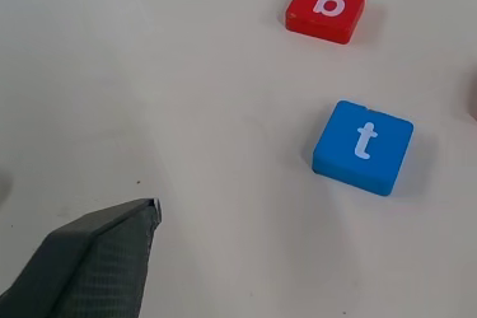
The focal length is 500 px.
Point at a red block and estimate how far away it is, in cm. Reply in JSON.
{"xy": [323, 9], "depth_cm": 22.4}
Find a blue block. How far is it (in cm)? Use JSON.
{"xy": [363, 143], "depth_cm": 18.3}
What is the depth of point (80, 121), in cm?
20.7
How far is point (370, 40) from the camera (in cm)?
23.7
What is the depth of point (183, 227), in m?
0.181
